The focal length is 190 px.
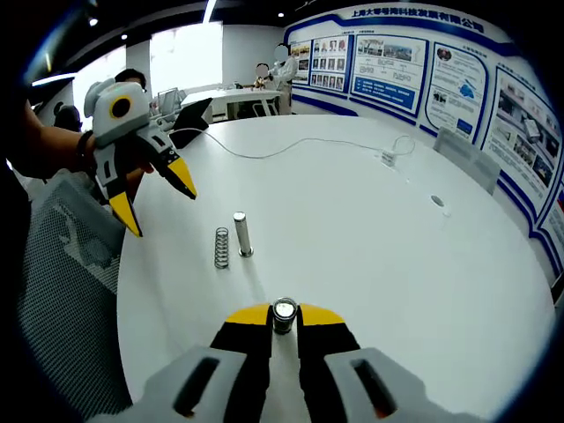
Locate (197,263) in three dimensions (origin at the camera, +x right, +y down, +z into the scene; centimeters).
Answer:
(-10.1, 5.2, 19.4)

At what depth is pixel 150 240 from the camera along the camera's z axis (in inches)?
8.26

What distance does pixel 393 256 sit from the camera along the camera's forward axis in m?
0.212

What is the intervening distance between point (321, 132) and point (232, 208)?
1.475ft

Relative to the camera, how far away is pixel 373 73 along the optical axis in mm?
1747

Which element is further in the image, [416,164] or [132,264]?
[416,164]

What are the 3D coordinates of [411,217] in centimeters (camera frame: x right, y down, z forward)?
(22.1, -0.1, 27.4)

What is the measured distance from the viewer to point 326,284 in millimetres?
185

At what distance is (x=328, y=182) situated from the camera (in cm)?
33.0

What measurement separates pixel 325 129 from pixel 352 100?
2.470 m

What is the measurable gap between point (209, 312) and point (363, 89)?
2.962 meters

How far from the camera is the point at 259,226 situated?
9.57 inches

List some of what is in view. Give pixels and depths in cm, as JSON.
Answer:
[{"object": "bare pin", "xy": [241, 233], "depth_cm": 18.2}]

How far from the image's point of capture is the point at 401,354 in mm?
120

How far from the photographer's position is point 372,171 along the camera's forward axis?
383 millimetres

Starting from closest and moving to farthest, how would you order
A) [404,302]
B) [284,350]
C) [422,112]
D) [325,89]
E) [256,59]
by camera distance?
1. [284,350]
2. [404,302]
3. [422,112]
4. [325,89]
5. [256,59]

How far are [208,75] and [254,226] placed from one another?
4.509 metres

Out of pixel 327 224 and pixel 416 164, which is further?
pixel 416 164
